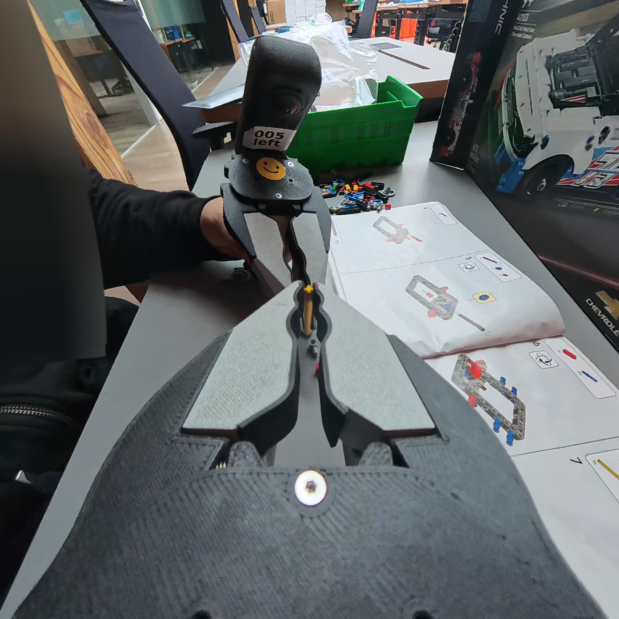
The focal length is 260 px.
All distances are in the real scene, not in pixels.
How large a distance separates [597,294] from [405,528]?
32.4cm

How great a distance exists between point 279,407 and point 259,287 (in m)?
0.263

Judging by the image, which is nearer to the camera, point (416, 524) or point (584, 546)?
point (416, 524)

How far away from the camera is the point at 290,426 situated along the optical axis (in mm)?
79

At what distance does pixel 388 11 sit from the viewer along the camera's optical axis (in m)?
4.114

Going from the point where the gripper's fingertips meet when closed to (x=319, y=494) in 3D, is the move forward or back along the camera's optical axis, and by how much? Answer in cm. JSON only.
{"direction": "back", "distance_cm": 10.1}

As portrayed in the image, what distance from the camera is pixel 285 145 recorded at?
8.83 inches

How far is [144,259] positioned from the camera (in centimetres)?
33.7

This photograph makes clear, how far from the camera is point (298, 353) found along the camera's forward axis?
0.840 ft

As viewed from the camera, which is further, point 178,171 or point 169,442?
point 178,171

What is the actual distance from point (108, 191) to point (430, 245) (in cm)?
42.2

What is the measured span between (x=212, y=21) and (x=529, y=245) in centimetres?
740.4

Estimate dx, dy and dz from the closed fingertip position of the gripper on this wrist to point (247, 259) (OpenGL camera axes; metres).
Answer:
(-0.059, 0.034, -0.094)

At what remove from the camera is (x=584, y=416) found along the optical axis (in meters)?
0.192

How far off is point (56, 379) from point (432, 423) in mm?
335

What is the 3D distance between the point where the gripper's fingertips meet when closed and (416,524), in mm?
121

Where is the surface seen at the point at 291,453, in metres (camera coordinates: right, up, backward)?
(-0.013, -0.110, -0.198)

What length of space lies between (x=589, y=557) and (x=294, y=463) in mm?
177

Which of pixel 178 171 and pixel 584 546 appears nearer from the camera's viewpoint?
pixel 584 546

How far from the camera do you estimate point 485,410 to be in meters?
0.200

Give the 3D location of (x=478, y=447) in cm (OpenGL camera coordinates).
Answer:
(4.0, -3.2, -6.1)

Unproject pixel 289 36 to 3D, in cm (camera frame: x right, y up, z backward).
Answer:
(-3.8, 51.8, -49.3)

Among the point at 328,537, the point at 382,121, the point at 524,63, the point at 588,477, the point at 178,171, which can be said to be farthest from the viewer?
the point at 178,171

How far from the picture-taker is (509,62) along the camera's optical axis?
1.122 ft

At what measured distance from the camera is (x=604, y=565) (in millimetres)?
144

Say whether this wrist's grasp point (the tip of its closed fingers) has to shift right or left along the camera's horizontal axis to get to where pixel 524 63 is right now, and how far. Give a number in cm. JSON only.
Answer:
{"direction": "right", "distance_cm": 26.4}

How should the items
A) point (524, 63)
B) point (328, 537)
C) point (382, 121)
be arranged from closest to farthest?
point (328, 537) → point (524, 63) → point (382, 121)
